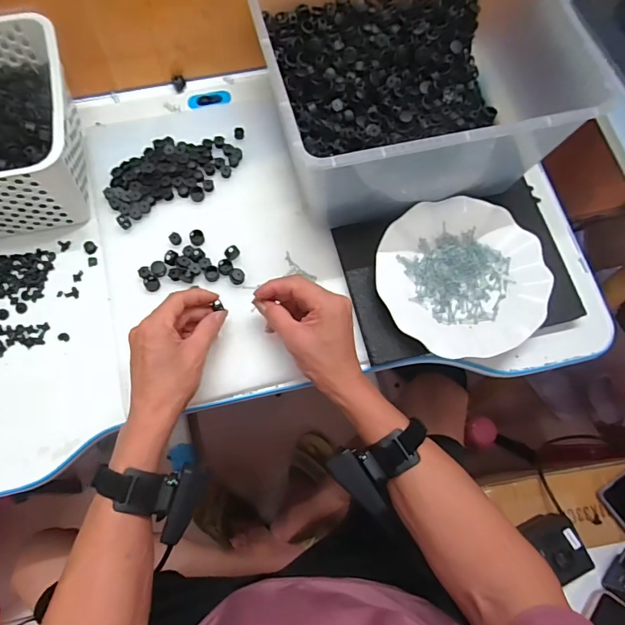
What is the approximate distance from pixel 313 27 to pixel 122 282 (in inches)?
14.89

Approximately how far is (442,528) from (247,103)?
1.824 ft

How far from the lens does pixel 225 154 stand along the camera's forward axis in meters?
0.563

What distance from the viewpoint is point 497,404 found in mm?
1093

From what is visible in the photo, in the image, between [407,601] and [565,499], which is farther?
[565,499]

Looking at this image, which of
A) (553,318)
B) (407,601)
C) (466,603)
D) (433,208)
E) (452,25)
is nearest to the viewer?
(466,603)

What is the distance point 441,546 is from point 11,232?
1.872 feet

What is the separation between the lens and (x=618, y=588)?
0.567 meters

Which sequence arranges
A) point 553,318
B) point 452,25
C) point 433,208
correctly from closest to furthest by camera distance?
point 553,318, point 433,208, point 452,25

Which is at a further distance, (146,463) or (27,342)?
(27,342)

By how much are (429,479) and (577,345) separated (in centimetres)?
25.6

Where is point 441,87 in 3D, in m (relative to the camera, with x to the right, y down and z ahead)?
(0.160, -0.277, 0.595)

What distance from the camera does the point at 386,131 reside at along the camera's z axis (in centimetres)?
55.8

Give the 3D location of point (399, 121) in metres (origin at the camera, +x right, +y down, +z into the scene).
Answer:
(0.105, -0.229, 0.574)

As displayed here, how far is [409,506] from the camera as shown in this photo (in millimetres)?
395

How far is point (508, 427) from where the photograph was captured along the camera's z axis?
43.20 inches

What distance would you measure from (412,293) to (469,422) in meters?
0.477

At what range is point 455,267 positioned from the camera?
51.2cm

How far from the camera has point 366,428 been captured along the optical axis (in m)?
0.413

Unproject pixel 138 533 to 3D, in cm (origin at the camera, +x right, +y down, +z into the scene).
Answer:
(-14.8, 18.8, 34.9)

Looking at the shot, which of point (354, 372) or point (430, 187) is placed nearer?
point (354, 372)

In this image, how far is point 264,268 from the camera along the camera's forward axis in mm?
516

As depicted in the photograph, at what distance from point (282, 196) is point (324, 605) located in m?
0.452
